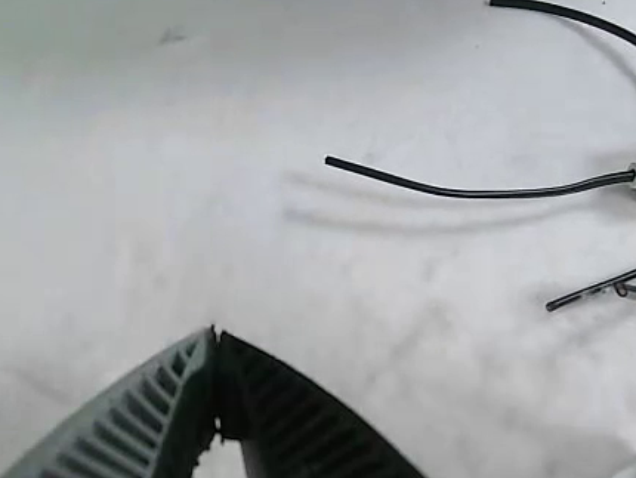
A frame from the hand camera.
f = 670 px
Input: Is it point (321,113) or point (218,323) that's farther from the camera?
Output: point (321,113)
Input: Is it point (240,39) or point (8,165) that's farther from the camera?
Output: point (240,39)
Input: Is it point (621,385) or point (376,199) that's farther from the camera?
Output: point (376,199)
